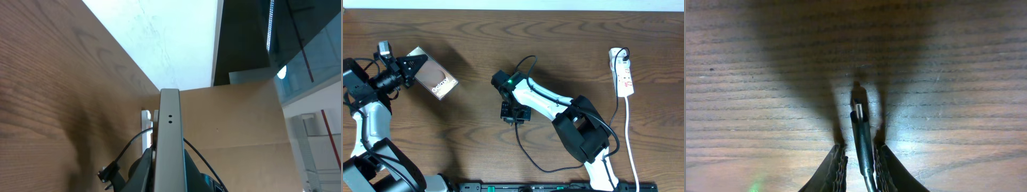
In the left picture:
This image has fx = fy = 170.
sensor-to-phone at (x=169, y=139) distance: 0.08 meters
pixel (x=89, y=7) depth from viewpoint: 0.48 meters
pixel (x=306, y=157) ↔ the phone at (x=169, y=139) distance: 4.31 meters
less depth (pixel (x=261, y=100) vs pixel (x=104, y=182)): pixel (x=104, y=182)
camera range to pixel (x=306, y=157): 3.31 meters
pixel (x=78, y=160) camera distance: 0.37 meters
